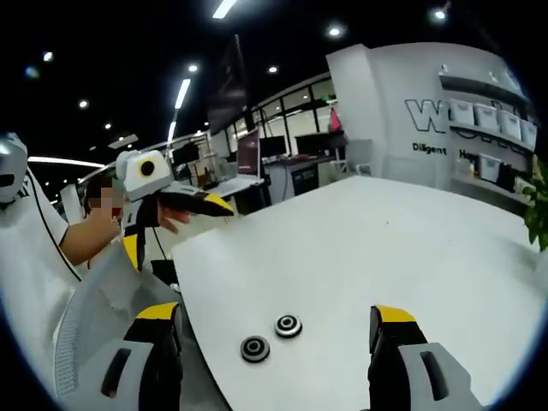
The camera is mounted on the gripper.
What distance is point (346, 257) from the camera at in centimeters? Digits only.
39.9
point (425, 205) or point (196, 332) nearer to camera
point (196, 332)
Distance between point (425, 205) and point (346, 257) please
Use centimeters. Digits only.
50.1
Which sits closer to the camera, point (286, 235) or point (306, 205), in this frame?
point (286, 235)
Point (234, 305) vs point (231, 188), which is nearer the lens?
point (234, 305)
